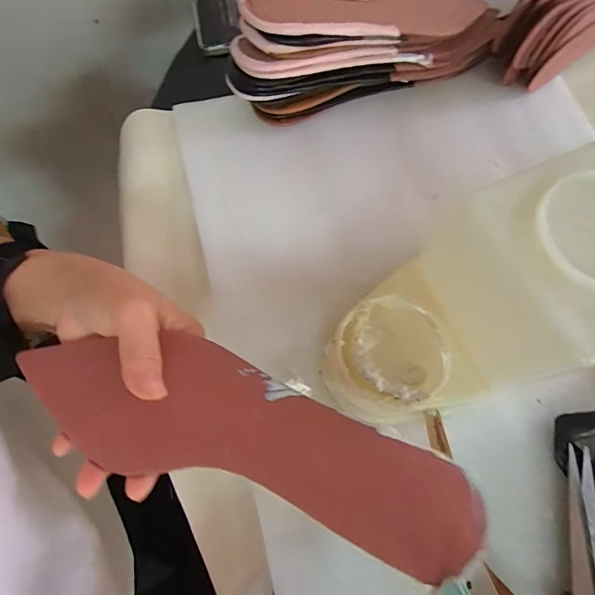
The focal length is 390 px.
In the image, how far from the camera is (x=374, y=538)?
0.579 feet

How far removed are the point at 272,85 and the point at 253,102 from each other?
23 millimetres

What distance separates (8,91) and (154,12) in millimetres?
238

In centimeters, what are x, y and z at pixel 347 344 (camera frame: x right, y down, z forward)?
(3.0, 2.9, 23.5)

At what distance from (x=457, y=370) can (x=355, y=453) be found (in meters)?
0.08

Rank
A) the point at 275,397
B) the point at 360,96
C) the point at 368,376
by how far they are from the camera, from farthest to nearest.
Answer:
the point at 360,96, the point at 368,376, the point at 275,397

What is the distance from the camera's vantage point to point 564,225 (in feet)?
0.61

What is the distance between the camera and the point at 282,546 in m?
0.23

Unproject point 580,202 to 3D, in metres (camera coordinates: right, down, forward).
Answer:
(0.141, -0.047, 0.189)

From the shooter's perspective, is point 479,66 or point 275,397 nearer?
point 275,397

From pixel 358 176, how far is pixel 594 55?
0.30 m

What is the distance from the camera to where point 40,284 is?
0.806 ft

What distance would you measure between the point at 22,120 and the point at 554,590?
785 millimetres

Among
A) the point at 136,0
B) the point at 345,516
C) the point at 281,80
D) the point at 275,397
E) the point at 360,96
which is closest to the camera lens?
the point at 345,516

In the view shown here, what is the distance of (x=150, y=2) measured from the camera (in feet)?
1.55

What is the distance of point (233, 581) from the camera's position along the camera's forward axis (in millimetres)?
235

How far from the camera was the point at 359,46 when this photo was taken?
30.4cm

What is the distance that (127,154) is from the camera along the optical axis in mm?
335

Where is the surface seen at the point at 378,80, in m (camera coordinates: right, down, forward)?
(0.071, -0.190, 0.332)

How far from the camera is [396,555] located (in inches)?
6.70

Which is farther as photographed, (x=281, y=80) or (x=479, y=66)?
(x=479, y=66)

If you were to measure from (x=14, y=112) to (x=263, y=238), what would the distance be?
509mm

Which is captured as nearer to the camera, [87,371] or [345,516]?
[345,516]
